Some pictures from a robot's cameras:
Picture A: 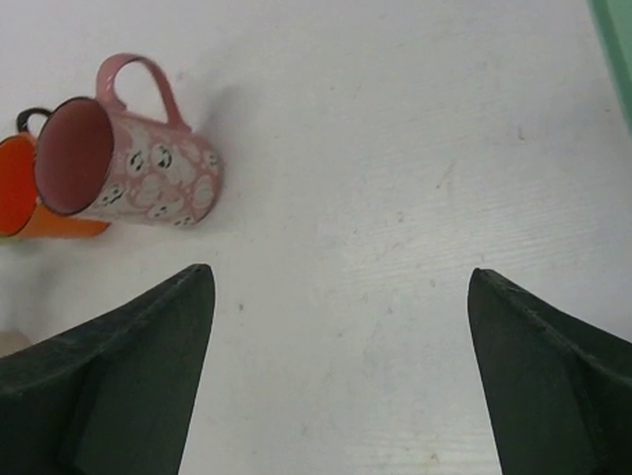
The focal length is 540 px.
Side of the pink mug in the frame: left.
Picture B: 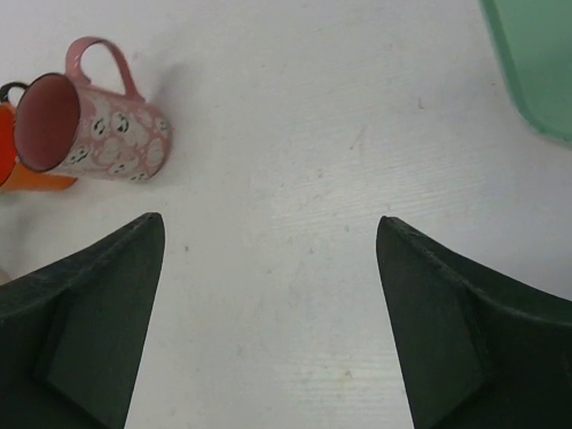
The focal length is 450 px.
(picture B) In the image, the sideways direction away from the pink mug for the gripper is right.
